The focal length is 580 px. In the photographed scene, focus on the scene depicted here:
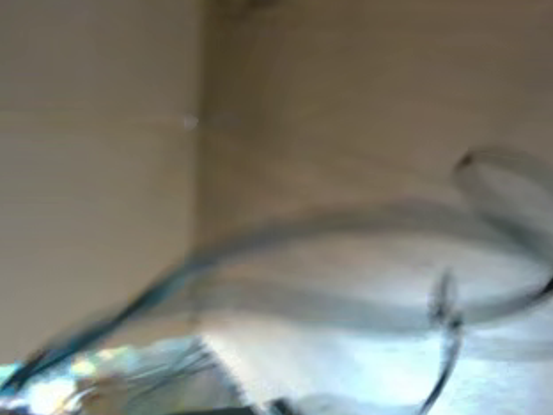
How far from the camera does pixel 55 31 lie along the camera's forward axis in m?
0.86

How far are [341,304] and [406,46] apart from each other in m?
0.27

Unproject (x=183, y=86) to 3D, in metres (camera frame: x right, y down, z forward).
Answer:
(-0.151, -0.197, 0.960)

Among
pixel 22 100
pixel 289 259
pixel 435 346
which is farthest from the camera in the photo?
pixel 22 100

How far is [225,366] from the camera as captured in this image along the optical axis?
36.86 inches

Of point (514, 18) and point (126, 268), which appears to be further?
point (126, 268)

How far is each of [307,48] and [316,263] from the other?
0.798 feet

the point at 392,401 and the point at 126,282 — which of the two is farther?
the point at 126,282

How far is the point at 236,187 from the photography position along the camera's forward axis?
33.79 inches

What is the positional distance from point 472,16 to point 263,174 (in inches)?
15.22

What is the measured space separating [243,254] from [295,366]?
7.65 inches

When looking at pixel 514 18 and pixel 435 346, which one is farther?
pixel 435 346

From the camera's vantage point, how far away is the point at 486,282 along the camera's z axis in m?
0.44

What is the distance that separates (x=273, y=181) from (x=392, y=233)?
0.25 metres

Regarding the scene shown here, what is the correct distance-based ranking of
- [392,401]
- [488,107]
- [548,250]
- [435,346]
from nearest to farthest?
[548,250], [488,107], [435,346], [392,401]

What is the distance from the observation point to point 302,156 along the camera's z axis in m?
0.68

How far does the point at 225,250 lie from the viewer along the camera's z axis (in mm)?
908

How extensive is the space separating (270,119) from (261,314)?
0.27 metres

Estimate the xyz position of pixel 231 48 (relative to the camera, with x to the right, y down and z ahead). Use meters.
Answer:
(-0.064, -0.226, 0.844)

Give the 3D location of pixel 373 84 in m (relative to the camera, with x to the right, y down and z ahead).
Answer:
(0.093, -0.117, 0.555)

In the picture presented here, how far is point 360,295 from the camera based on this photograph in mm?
591

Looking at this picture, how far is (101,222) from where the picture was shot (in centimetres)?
96.2

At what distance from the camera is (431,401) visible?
50.1cm
